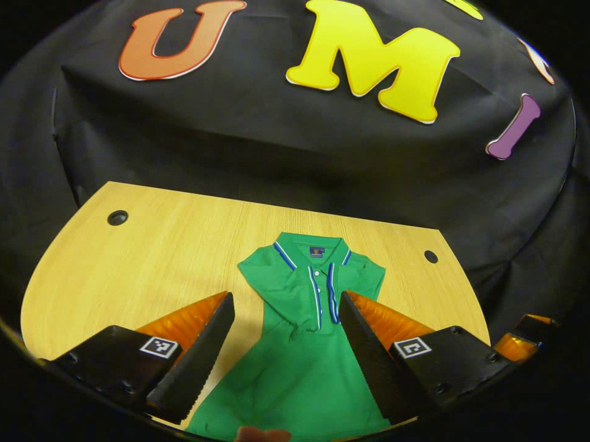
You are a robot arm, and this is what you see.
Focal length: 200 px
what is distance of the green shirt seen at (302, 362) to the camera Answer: Close to 0.211 m.
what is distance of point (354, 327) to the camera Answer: Close to 0.105 m.
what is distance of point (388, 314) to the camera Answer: Close to 0.104 m.
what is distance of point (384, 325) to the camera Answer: Close to 0.092 m.
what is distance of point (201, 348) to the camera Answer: Close to 0.073 m.
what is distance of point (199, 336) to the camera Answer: Close to 0.078 m.
